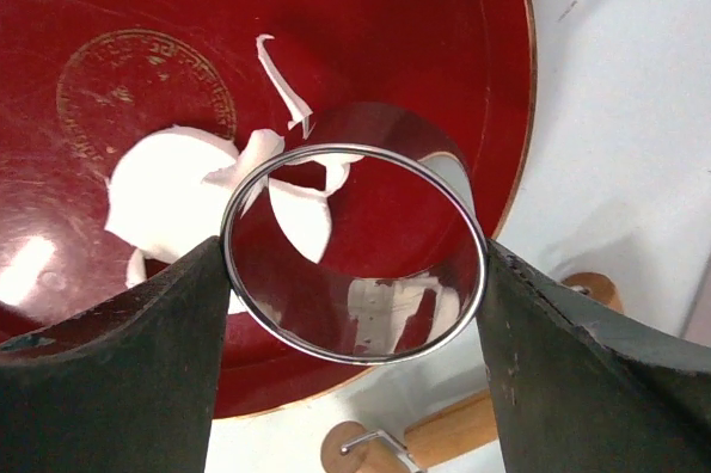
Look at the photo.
Query: Which side of centre, right or left, is the only one the part of the round red plate at (59, 19) is absent from?
Result: right
Query: Which side border of the image, right or left, has more space between it and the round red plate at (59, 19)?
Result: right
Query: Were the wooden rolling pin at (455, 430) dragged directly toward the gripper, would it drift right or left in this view?
Result: left
